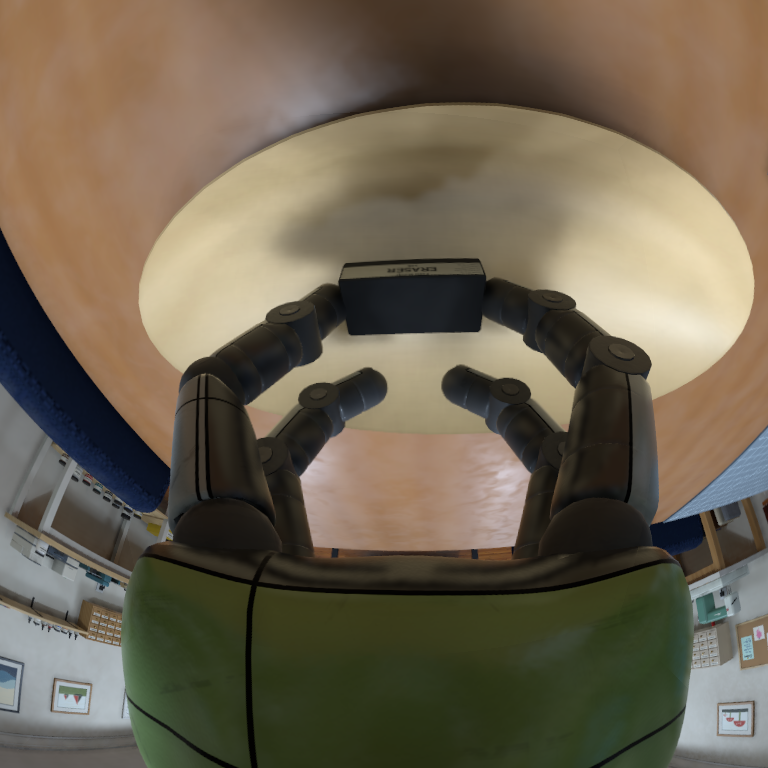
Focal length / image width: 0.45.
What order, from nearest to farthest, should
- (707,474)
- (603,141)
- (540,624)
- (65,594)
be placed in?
(540,624) < (603,141) < (707,474) < (65,594)

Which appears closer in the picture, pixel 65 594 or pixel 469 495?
pixel 469 495

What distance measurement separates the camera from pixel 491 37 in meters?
0.08

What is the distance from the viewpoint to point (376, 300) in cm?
11.7

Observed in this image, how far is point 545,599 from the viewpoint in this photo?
0.094ft

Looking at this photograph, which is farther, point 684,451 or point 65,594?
point 65,594

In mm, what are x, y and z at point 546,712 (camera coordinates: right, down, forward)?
(14, 28, 18)

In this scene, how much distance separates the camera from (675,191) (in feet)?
0.27

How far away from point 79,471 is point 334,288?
278.1cm

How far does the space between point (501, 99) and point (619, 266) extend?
94 mm

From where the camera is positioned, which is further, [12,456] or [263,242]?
[12,456]

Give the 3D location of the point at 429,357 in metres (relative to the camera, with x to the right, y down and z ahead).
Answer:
(0.024, -0.014, 0.179)

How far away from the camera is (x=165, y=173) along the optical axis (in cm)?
12.0

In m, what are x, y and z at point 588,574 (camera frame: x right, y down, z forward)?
(0.023, 0.022, 0.030)

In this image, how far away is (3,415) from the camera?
48.63 inches

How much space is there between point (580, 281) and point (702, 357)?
0.08 metres

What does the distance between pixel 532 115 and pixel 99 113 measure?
0.19 m

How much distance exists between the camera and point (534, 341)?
0.10 meters

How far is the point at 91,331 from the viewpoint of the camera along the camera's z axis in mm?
194

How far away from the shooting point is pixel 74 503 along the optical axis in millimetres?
1781

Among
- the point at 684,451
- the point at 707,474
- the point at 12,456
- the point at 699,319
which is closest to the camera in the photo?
the point at 699,319

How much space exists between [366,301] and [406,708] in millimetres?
113

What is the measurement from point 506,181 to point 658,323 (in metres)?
0.11
